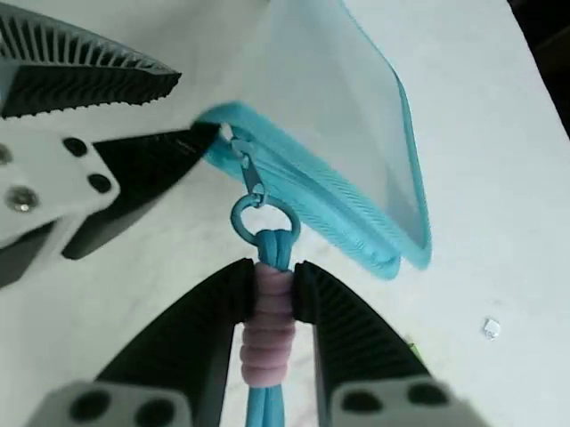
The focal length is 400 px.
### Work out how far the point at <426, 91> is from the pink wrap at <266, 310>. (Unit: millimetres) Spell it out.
two hundred sixty-eight millimetres

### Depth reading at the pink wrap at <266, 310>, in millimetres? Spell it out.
one hundred thirty-four millimetres

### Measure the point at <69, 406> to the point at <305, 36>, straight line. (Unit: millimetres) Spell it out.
two hundred ninety-six millimetres

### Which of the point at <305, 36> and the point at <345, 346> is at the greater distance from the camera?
the point at <305, 36>

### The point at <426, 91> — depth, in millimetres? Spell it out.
three hundred thirty-four millimetres

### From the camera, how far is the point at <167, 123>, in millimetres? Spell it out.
two hundred eighty millimetres

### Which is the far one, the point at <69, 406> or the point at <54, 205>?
the point at <54, 205>

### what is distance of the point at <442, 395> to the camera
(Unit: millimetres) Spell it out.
seventy-eight millimetres

